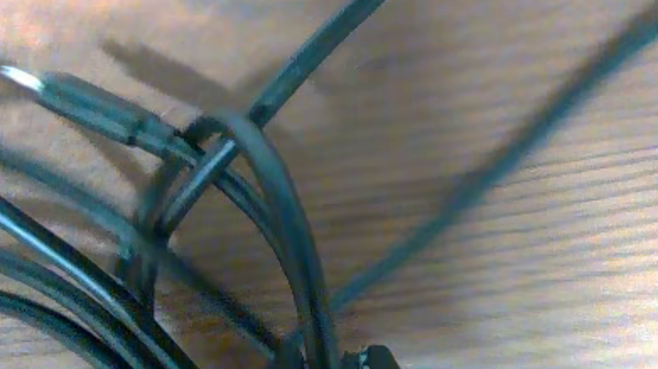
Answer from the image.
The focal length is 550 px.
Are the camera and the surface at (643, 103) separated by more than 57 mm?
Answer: yes
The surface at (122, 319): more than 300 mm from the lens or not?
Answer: no
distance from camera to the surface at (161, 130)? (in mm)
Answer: roughly 131 mm
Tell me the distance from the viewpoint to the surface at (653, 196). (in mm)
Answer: roughly 133 mm
